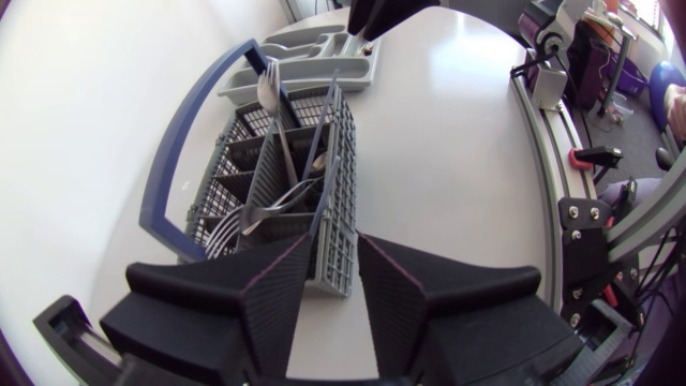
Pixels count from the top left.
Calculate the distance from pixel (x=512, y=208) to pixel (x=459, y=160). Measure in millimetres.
100 millimetres
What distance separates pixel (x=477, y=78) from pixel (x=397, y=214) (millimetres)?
318 millimetres
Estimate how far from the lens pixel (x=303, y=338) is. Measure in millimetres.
229 millimetres
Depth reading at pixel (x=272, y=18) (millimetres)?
1027 millimetres
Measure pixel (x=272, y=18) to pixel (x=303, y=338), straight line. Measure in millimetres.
1293 millimetres
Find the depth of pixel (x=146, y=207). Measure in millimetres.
105 millimetres
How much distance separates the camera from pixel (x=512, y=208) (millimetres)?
240 millimetres
